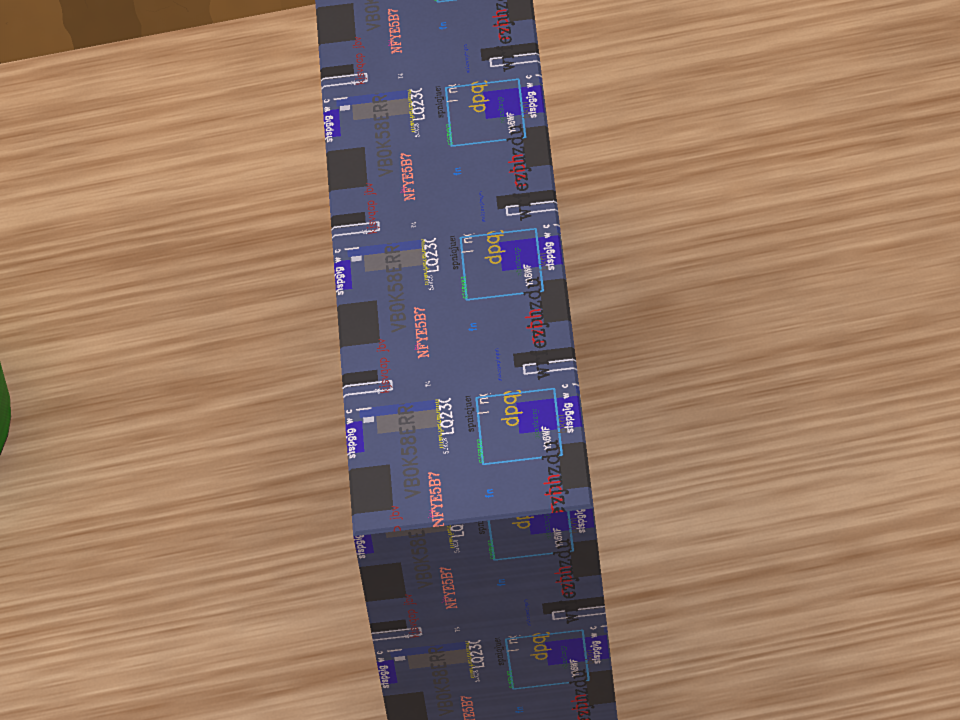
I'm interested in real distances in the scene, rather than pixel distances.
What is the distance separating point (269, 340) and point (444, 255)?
0.262 m

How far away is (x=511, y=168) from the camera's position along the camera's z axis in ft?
3.420

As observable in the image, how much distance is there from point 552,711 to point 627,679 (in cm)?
15.6

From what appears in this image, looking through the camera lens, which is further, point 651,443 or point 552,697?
point 651,443

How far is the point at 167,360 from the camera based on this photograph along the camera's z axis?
127.9 cm

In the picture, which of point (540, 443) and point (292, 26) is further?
point (292, 26)

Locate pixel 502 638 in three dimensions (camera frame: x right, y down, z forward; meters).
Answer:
(0.005, 0.068, 1.006)

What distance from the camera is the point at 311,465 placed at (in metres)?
1.247

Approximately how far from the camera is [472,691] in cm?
102.2

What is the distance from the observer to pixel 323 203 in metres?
1.316

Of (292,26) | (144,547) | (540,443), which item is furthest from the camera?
(292,26)

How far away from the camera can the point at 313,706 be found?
118.9 centimetres

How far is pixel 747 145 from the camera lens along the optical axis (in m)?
1.316

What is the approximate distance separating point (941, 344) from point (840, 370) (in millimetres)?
32

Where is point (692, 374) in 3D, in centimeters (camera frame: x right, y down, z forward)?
(6.4, 0.4, 125.6)

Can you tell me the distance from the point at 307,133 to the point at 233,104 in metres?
0.029

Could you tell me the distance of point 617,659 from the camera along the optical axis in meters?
1.190

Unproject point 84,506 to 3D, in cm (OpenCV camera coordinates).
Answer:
(-11.9, 4.4, 124.5)

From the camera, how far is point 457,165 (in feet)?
3.428

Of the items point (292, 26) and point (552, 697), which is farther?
point (292, 26)

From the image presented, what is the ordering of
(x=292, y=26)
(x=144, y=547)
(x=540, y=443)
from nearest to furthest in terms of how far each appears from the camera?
(x=540, y=443), (x=144, y=547), (x=292, y=26)

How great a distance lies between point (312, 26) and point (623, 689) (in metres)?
0.292

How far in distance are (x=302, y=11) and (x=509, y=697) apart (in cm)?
40.7
